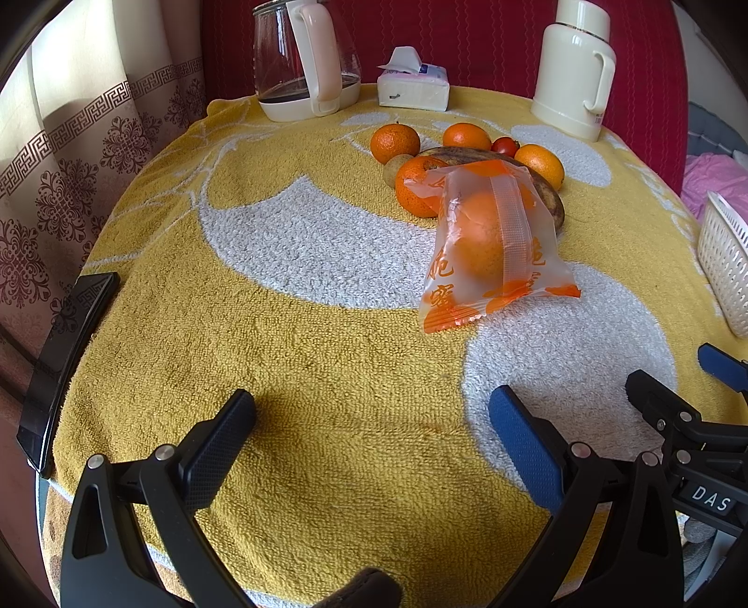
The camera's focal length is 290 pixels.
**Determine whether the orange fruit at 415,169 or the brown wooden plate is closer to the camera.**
The orange fruit

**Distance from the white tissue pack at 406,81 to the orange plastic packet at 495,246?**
Around 31.4cm

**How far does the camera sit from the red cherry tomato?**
Around 19.9cm

